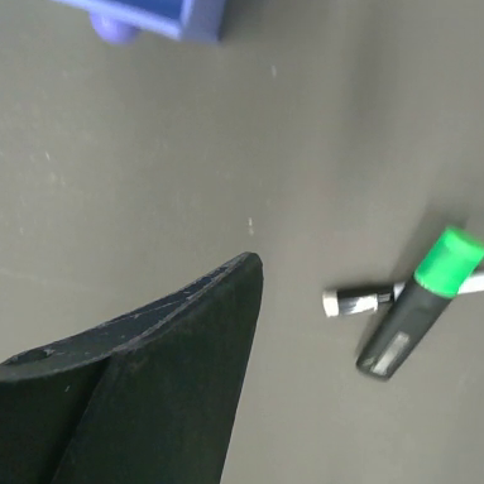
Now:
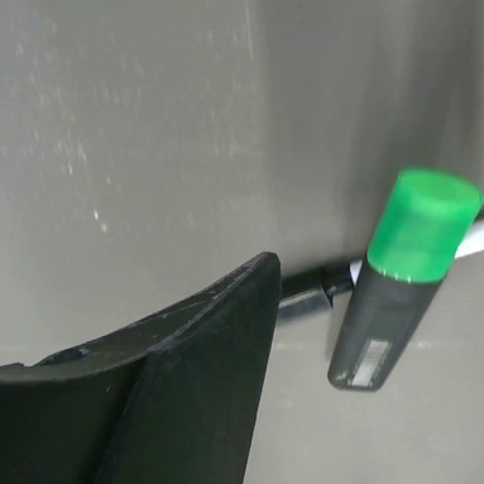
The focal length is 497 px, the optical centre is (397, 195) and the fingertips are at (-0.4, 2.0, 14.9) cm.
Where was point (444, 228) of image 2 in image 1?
[463, 263]
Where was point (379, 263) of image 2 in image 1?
[422, 278]
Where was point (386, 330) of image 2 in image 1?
[410, 327]
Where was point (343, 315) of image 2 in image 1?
[382, 316]
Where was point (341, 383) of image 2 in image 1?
[366, 368]
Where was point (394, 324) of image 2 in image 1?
[417, 324]
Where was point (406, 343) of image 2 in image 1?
[418, 341]
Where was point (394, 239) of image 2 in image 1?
[435, 264]
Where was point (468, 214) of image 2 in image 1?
[478, 257]
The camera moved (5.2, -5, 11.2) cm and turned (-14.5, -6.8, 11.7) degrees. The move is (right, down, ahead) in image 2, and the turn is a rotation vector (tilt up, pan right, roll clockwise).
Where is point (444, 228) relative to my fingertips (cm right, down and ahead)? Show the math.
In image 1: (463, 263)
Lens distortion: small
Without the rotation = (463, 263) rotated by (14.5, 6.8, -11.7) degrees = (524, 116)
Disparity in y = 116 - 228 = -112 px
Pixels from centre = 116 - 195 = -79 px
Depth = (focal length · move down - pixels from centre · move ahead) / disparity = (497 · (-5) - (-79) · 11.2) / (-112) = (-2485 - (-884.8)) / (-112) = -1600.2 / (-112) = 14.3 cm
Right of the camera = (x - centre x) · depth / focal length = (444 - 397) · 14.3 / 497 = 1.4 cm
Down from the camera = (y - centre y) · depth / focal length = (228 - 195) · 14.3 / 497 = 0.9 cm
From the fingertips = (right, down, depth) - fingertips = (1.4, 0.9, 14.3) - (-0.4, 2.0, 14.9) = (1.8, -1.1, -0.6) cm
Would closing now pinch that exact spot? maybe
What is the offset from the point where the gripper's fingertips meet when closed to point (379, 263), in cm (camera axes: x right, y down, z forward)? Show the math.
In image 1: (422, 278)
Lens distortion: small
Without the rotation = (422, 278) rotated by (14.5, 6.8, -11.7) degrees = (485, 139)
Disparity in y = 139 - 263 = -124 px
Pixels from centre = 139 - 195 = -56 px
Depth = (focal length · move down - pixels from centre · move ahead) / disparity = (497 · (-5) - (-56) · 11.2) / (-124) = (-2485 - (-627.2)) / (-124) = -1857.8 / (-124) = 15.0 cm
Right of the camera = (x - centre x) · depth / focal length = (379 - 397) · 15.0 / 497 = -0.5 cm
Down from the camera = (y - centre y) · depth / focal length = (263 - 195) · 15.0 / 497 = 2.1 cm
From the fingertips = (right, down, depth) - fingertips = (-0.5, 2.1, 15.0) - (-0.4, 2.0, 14.9) = (-0.1, 0.1, 0.1) cm
Would closing now pinch that exact spot? yes
